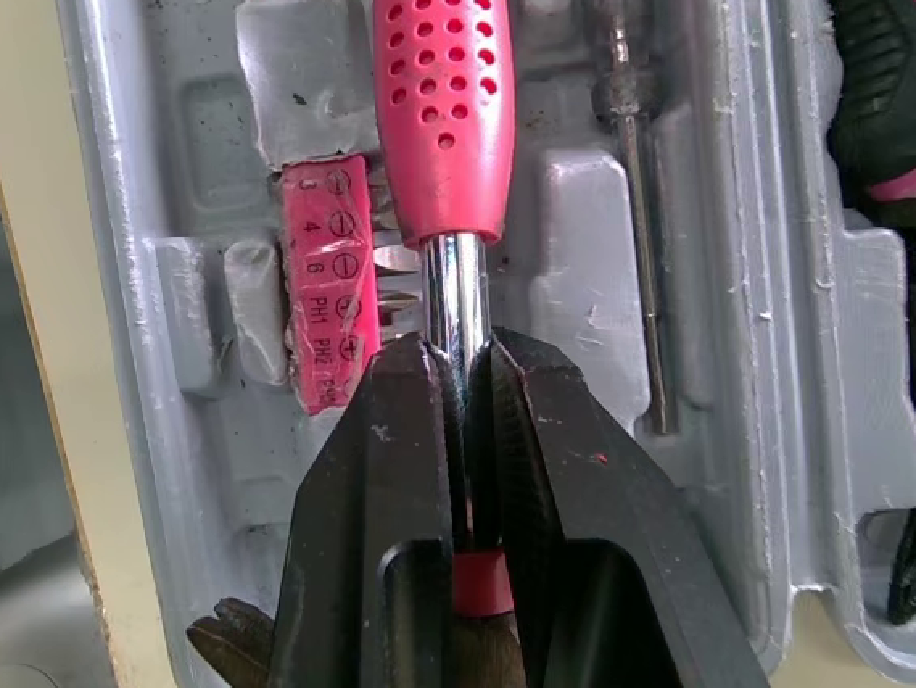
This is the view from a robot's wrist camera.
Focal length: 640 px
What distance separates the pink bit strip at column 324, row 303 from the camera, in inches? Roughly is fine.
Close to 5 in.

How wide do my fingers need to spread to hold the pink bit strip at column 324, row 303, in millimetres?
Close to 16 mm.

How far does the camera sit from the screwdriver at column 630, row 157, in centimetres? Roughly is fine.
Maybe 12 cm.

